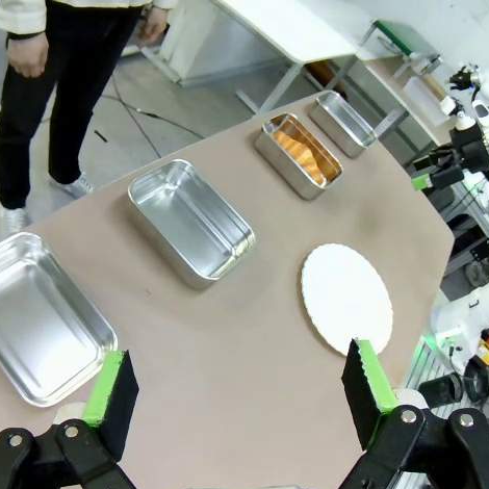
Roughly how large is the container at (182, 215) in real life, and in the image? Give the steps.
Actual size ~ 19.0 cm
Edges: (147, 173), (230, 269)
Size in pixels = sqrt((230 - 147)**2 + (269 - 173)**2) = 127 px
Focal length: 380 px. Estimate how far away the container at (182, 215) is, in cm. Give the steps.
Depth = focal length * actual size / size in pixels = 380 * 19.0 / 127 = 56.9 cm
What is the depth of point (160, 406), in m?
0.45
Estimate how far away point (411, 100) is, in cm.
158.0
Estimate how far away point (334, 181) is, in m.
0.77
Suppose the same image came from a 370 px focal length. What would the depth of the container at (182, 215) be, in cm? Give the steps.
Depth = focal length * actual size / size in pixels = 370 * 19.0 / 127 = 55.4 cm
